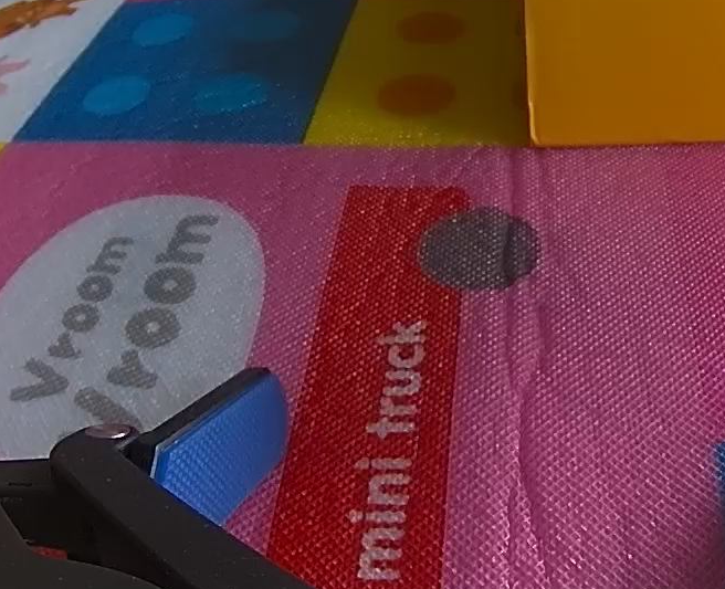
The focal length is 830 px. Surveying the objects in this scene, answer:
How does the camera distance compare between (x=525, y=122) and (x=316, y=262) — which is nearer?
(x=316, y=262)

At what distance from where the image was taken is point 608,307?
17.1 centimetres

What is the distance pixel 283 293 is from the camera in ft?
0.611

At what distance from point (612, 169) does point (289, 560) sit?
5.01 inches

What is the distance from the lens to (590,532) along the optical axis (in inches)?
5.31

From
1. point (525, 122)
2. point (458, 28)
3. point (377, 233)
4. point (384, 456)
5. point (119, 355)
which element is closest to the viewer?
point (384, 456)

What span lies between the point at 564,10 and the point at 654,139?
0.047 m

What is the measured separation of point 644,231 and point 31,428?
0.475 feet

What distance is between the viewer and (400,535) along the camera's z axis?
0.461 ft

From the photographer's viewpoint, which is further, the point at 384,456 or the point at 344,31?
the point at 344,31

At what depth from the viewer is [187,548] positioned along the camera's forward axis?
3.17 inches

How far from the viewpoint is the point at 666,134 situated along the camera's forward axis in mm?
202

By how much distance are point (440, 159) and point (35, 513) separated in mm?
147

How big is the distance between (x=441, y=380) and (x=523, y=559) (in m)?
0.043

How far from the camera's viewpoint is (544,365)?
0.534 feet

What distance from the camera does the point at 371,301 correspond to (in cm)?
18.1

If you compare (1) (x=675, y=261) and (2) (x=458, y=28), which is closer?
(1) (x=675, y=261)

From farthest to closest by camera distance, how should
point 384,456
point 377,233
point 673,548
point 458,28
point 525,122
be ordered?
point 458,28 → point 525,122 → point 377,233 → point 384,456 → point 673,548

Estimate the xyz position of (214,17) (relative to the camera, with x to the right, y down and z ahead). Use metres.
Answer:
(-0.058, -0.099, 0.289)

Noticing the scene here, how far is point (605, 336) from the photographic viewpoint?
16.5 centimetres

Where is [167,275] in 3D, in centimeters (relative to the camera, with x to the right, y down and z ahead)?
(-4.7, -0.4, 19.3)

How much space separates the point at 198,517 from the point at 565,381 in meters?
0.093

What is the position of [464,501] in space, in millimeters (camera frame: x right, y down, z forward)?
(17, 37, 143)
